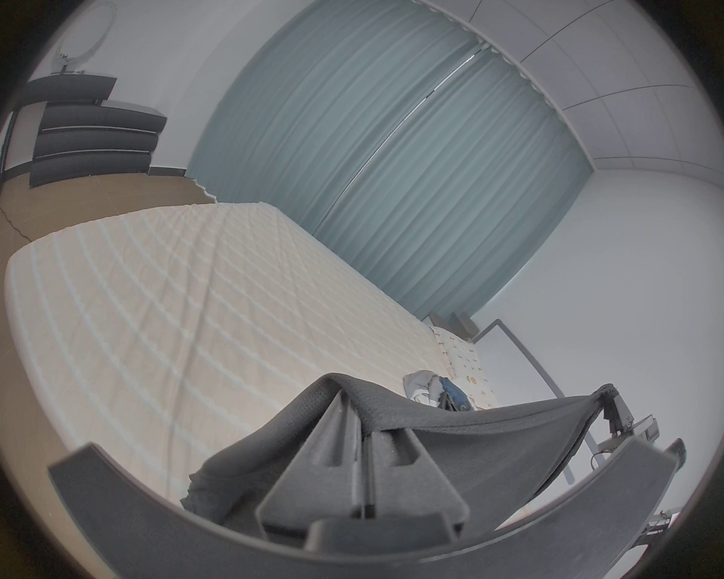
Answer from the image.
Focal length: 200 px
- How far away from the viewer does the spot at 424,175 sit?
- 1.39 m
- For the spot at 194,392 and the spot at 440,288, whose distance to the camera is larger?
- the spot at 440,288
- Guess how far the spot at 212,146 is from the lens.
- 1.34 m
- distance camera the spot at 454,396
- 0.73 m
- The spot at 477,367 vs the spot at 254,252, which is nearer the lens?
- the spot at 254,252
